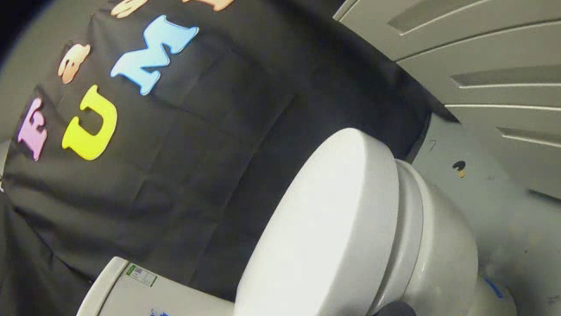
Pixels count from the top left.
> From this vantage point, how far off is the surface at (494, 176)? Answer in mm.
500 mm
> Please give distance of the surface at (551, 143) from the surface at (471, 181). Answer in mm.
395 mm
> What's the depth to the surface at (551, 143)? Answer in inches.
8.0 in
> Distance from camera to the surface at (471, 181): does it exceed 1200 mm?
no
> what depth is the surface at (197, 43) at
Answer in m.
1.014 m
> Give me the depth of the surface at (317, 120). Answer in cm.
100.6 cm
